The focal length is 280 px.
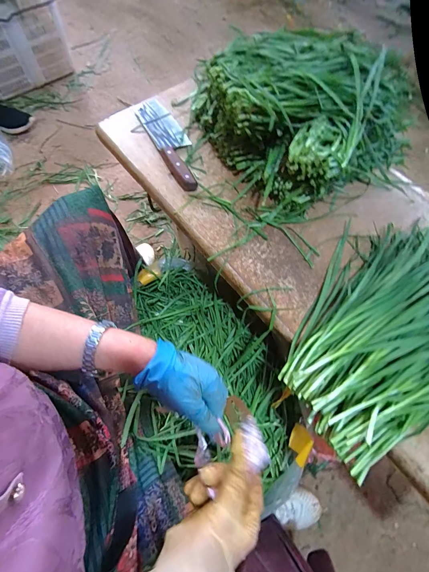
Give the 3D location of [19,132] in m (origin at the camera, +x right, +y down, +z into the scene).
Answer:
(-0.850, -0.669, 1.212)

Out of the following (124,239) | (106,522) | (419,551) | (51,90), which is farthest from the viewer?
(51,90)

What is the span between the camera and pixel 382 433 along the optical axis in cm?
37.7

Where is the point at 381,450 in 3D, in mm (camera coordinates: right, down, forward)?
(222, 219, 372)

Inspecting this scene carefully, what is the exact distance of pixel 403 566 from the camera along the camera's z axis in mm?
684

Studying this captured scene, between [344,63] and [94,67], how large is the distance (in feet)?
4.435

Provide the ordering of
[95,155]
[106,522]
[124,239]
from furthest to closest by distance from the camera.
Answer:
[95,155] > [124,239] > [106,522]

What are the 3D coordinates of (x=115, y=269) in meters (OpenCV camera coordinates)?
(-0.184, -0.030, 0.517)

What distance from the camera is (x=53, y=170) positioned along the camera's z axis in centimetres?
111.3

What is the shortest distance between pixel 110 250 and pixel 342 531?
88.2 centimetres

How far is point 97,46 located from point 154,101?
4.051 ft

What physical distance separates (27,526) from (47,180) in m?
1.203

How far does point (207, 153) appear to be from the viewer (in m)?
0.608

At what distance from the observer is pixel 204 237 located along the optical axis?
0.529 meters

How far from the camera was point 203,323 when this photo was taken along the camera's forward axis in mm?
620

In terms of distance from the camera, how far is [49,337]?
11.02 inches

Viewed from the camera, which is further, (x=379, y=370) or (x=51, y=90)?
(x=51, y=90)

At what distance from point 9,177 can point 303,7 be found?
1753 mm

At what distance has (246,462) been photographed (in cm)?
28.7

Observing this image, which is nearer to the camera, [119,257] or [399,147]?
[119,257]

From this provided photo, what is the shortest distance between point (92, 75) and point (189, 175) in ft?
4.051

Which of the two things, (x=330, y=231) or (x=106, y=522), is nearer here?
(x=106, y=522)

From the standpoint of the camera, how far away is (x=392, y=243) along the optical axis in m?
0.526
